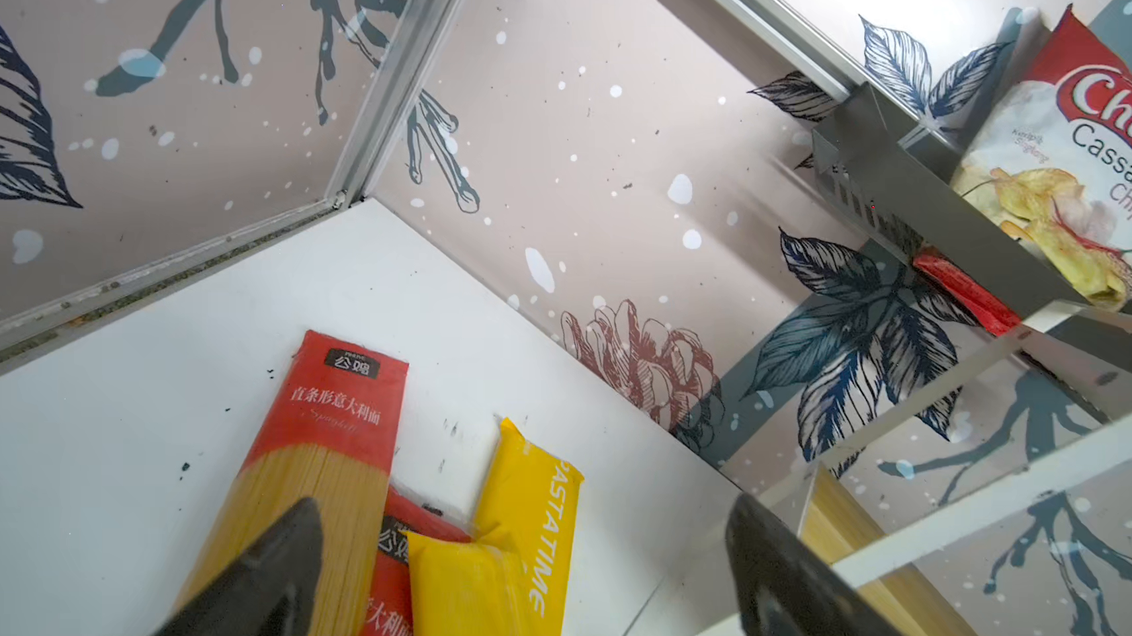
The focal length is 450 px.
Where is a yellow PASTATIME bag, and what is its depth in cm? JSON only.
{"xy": [537, 490], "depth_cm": 37.0}
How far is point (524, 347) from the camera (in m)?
0.546
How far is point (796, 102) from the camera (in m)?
0.481
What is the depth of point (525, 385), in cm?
50.0
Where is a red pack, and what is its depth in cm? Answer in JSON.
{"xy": [329, 421], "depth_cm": 29.9}
